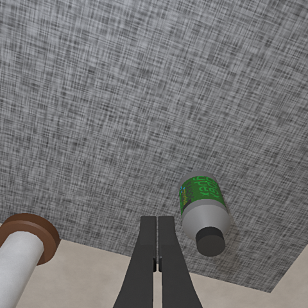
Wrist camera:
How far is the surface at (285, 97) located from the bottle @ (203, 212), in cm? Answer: 17.1 cm or so.
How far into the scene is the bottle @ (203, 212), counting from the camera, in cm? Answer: About 30.8 cm.
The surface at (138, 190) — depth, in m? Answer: That's 0.398 m.
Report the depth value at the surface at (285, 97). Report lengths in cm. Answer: The surface at (285, 97) sits about 33.6 cm away.
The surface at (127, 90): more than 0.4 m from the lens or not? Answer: Nope
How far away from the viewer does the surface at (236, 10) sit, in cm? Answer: Close to 29.7 cm.
